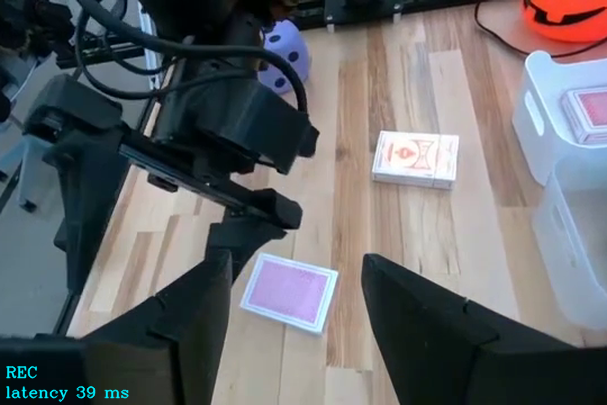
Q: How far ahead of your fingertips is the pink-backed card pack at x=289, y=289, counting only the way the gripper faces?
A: 238 mm
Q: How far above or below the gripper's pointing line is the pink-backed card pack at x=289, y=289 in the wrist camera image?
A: down: 167 mm
